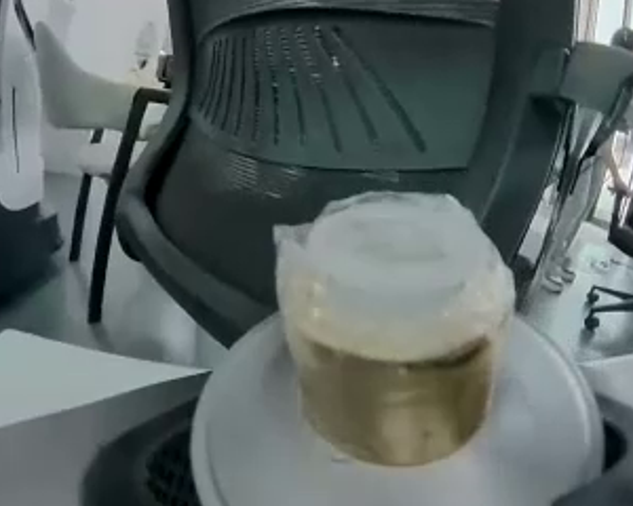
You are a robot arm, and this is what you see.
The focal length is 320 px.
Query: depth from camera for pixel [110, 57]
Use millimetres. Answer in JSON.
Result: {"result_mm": 2446}
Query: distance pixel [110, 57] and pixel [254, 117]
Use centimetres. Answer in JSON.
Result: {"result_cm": 327.3}
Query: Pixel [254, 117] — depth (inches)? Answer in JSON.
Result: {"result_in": 10.8}
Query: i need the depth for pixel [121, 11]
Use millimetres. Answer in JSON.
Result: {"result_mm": 2319}
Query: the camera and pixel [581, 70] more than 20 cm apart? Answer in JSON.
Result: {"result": false}
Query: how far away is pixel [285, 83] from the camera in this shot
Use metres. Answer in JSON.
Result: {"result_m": 0.234}
